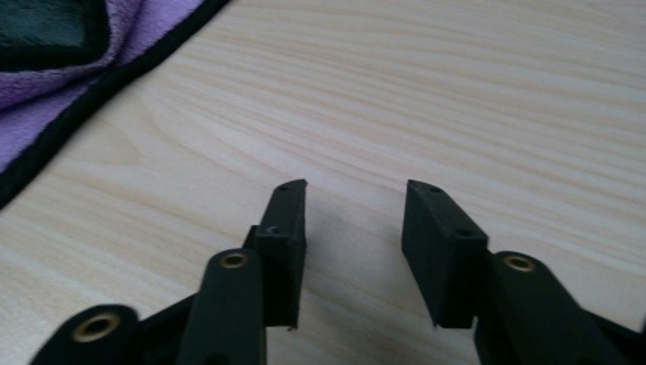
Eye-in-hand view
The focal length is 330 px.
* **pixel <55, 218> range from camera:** 118 millimetres
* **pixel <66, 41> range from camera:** 153 millimetres
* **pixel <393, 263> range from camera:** 108 millimetres
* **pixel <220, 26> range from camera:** 178 millimetres
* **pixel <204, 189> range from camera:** 124 millimetres
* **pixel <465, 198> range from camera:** 121 millimetres
